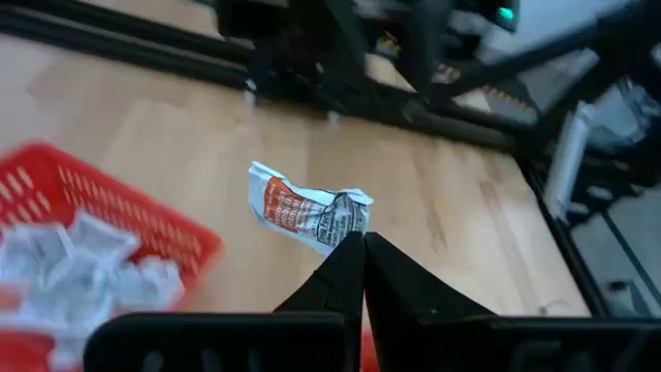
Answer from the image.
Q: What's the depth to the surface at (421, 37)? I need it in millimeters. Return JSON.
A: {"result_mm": 207}
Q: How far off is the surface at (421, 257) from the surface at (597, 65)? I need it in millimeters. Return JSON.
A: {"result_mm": 329}
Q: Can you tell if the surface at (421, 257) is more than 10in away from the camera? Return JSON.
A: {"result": true}
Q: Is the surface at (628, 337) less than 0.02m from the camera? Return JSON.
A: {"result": false}
